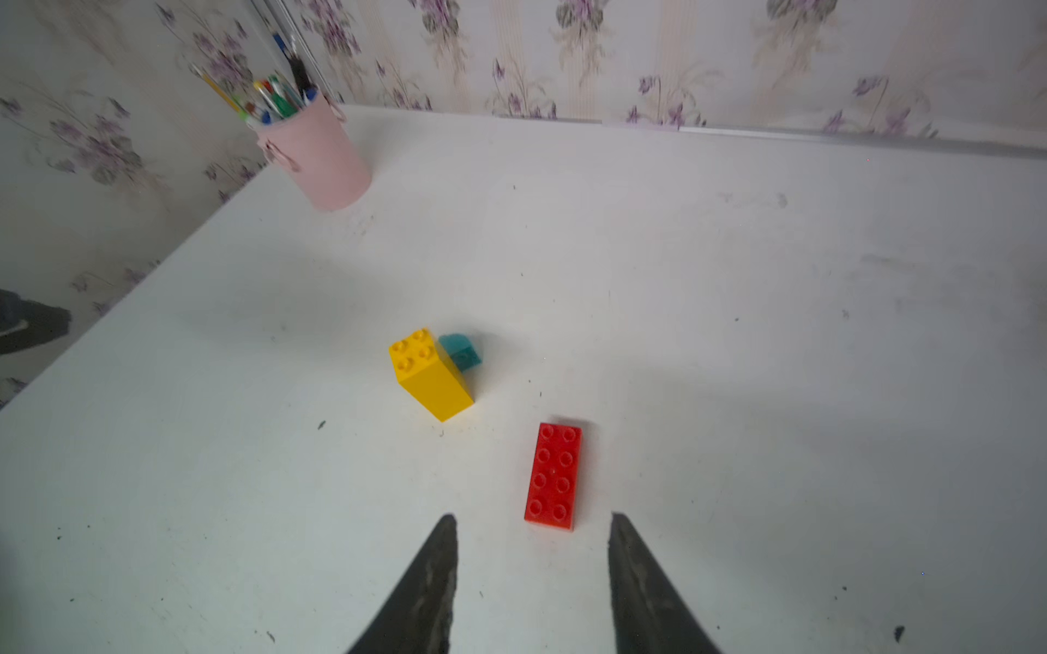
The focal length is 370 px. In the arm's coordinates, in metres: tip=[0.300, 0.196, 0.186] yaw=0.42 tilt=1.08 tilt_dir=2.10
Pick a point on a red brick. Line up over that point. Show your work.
Red brick: pixel (553, 475)
Where the gripper would land: (580, 573)
Gap right in the picture ≈ -0.014 m
Gap up in the picture ≈ 0.054 m
Picture right, in the arm's axes = (cos(yaw), sin(yaw)) = (cos(0.42), sin(0.42)) = (0.913, 0.408)
Picture up, in the arm's axes = (-sin(yaw), cos(yaw)) = (-0.408, 0.913)
Move = gap right · picture right + gap up · picture up = -0.014 · (0.913, 0.408) + 0.054 · (-0.408, 0.913) = (-0.035, 0.044) m
New position = tip + move = (0.300, 0.196) + (-0.035, 0.044) = (0.265, 0.240) m
Distance to move = √((-0.035)² + 0.044²) = 0.056 m
Lined up already (within 0.02 m)? 0.056 ≥ 0.02, so no
